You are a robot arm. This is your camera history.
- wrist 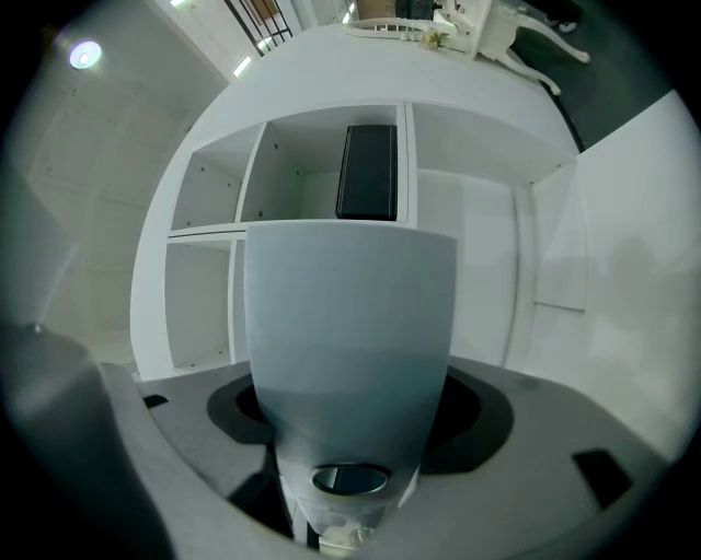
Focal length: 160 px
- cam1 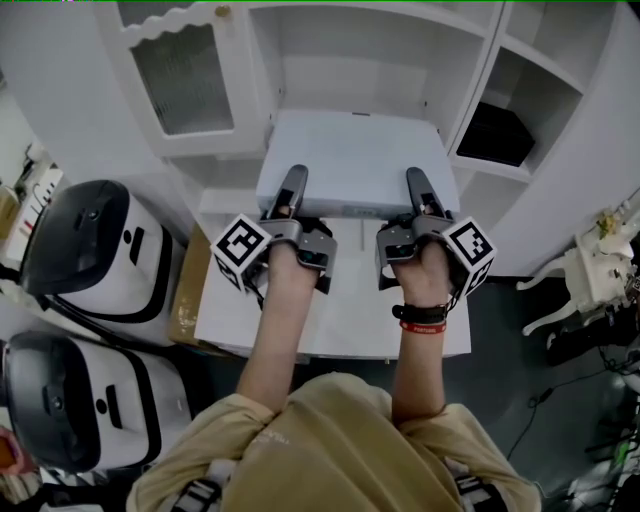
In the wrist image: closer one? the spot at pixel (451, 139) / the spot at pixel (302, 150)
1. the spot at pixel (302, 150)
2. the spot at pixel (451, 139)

2

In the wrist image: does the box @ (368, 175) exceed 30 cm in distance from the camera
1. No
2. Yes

1

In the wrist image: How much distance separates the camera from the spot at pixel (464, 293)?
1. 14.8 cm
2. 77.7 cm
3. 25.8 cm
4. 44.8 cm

4

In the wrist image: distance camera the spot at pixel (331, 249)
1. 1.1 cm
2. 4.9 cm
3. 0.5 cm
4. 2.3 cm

2

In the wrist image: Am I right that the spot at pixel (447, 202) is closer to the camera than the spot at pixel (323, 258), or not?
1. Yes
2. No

2

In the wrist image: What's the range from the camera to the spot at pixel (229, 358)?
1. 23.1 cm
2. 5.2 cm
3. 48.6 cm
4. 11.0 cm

3

